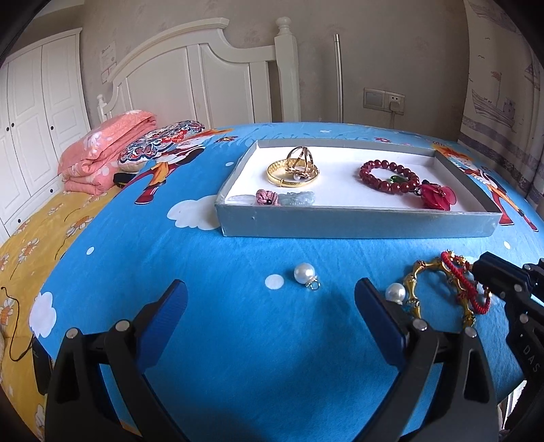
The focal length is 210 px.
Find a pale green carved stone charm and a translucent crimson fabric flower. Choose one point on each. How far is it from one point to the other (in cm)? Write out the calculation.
Pale green carved stone charm: pixel (296, 198), depth ≈ 18.6 cm
Translucent crimson fabric flower: pixel (438, 198), depth ≈ 15.9 cm
Offset across the image ≈ 14.5 cm
Depth offset = 18.6 - 15.9 = 2.7 cm
Total distance = sqrt(offset across the image^2 + depth offset^2) = sqrt(14.5^2 + 2.7^2) = 14.7 cm
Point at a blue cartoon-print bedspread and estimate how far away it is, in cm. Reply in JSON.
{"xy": [238, 340], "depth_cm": 10.6}
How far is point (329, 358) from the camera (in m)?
0.092
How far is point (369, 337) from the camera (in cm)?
9.8
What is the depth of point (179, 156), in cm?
35.6
